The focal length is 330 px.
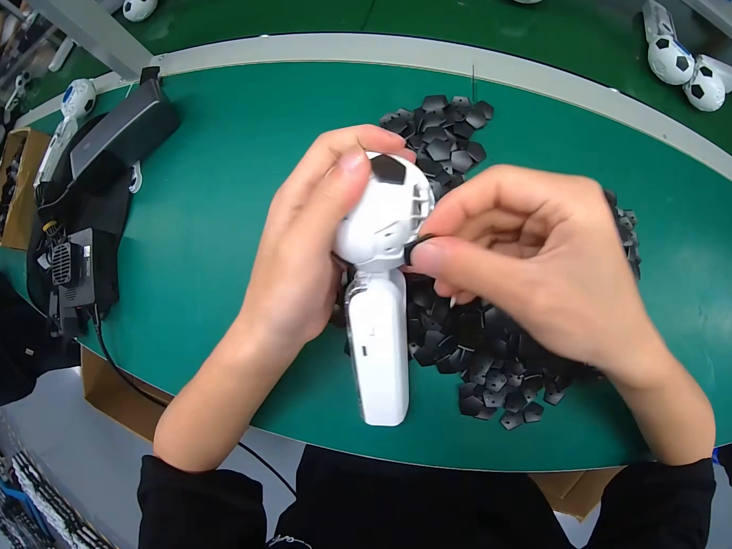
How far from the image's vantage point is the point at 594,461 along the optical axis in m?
0.219

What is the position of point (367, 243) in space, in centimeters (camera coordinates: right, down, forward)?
(0.0, -1.4, 15.0)

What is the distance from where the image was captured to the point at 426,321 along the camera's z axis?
0.234m

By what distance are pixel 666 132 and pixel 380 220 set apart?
1.150ft

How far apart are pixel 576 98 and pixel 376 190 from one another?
0.255 metres

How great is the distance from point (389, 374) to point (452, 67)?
0.875ft

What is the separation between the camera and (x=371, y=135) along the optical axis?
0.148 meters

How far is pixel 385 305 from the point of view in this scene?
0.568 feet

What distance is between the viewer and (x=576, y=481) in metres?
0.703

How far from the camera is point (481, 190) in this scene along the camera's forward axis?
0.122 metres

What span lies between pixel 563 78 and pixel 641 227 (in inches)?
6.66

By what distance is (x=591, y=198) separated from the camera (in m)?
0.102

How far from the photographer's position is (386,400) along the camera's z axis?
20.0cm

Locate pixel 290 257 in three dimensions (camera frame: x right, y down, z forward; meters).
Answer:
(-0.033, -0.007, 0.139)

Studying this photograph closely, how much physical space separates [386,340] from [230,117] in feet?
0.847

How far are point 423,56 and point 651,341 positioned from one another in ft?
0.961

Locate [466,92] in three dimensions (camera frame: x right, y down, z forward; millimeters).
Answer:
(85, -162, 250)

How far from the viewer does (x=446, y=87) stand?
0.824 feet
